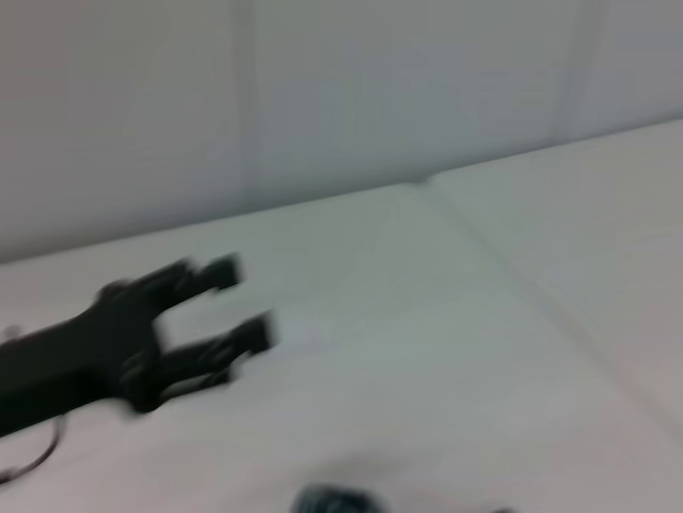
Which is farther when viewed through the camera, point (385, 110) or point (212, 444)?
point (385, 110)

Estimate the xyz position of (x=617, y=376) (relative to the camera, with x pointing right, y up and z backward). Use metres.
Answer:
(0.200, -0.088, -0.484)

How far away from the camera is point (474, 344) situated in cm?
51.2

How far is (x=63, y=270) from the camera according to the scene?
0.59 meters

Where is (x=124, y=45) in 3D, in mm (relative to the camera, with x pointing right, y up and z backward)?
(-192, 182, -558)

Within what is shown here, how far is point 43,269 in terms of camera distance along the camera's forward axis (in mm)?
589

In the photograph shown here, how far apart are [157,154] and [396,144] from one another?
256 millimetres

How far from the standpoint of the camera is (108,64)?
56.4 centimetres

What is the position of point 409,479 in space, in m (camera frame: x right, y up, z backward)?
(0.039, -0.141, -0.415)

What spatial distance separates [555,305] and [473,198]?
175 mm

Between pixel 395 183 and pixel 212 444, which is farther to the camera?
pixel 395 183

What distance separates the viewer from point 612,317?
21.05 inches

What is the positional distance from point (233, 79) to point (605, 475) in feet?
1.49

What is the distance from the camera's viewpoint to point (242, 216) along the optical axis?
659 mm

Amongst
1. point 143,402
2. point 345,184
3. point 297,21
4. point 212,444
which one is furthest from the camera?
point 345,184

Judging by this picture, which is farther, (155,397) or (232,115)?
(232,115)

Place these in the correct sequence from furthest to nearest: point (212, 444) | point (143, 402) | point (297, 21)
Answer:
point (297, 21) → point (212, 444) → point (143, 402)

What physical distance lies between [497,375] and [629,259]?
0.20m

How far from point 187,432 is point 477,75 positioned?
1.558 ft

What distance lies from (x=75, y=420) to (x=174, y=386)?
0.676 feet

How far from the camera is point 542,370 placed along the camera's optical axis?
0.49 m

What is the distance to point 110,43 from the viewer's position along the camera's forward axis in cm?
55.3

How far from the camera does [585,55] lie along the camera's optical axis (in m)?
0.73
